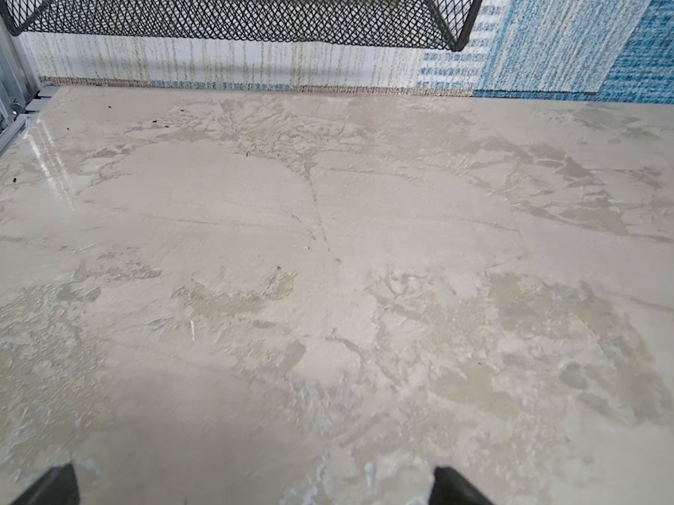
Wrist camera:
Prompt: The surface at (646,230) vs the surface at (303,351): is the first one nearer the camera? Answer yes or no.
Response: no

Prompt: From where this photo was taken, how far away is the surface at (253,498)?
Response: About 15.4 cm from the camera.

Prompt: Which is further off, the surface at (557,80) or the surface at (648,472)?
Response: I'd go with the surface at (557,80).

